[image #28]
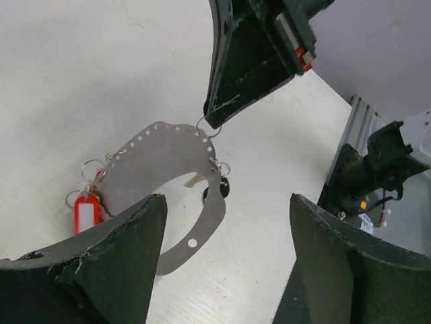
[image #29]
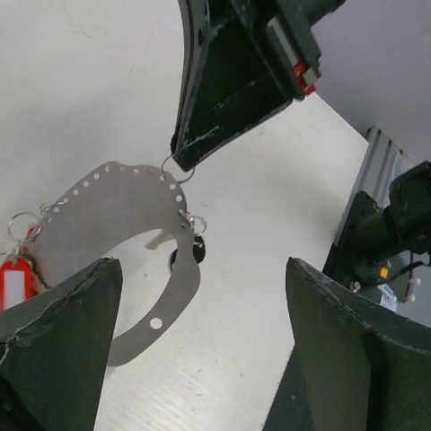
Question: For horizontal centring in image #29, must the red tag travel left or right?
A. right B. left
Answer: A

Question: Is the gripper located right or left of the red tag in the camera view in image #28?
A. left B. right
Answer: B

